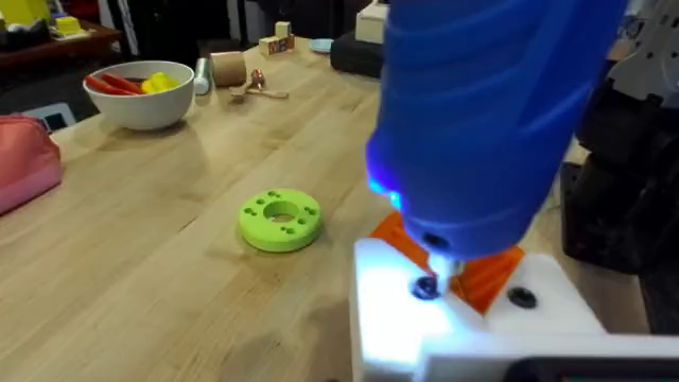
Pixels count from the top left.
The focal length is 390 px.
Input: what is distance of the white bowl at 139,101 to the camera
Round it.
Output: 52 centimeters
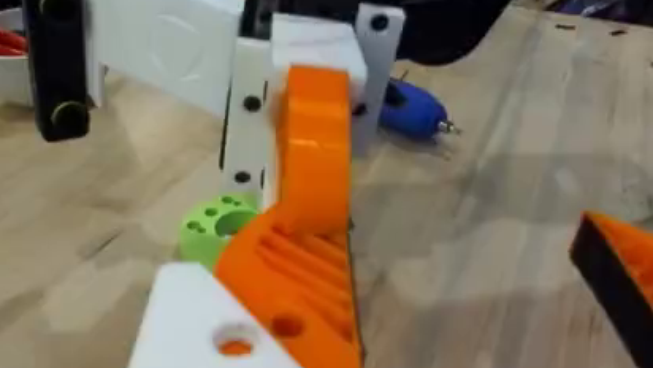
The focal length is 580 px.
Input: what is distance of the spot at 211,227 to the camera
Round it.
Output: 41 centimeters
